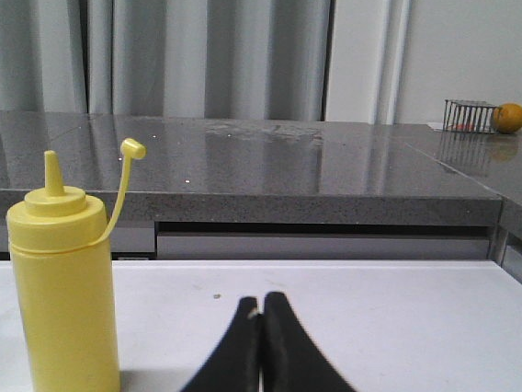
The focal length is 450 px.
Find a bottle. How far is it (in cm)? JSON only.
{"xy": [62, 307], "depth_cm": 30.0}
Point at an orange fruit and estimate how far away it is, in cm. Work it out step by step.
Position in the image: (509, 117)
Edges: (509, 103), (509, 133)
Span in the image = 133 - 103 = 30 px
True span ~ 6.9 cm
Distance = focal length * true span / span in the image = 450 * 6.9 / 30 = 103.5 cm
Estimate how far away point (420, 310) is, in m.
0.504
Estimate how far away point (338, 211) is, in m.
0.587
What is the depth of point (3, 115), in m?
1.020
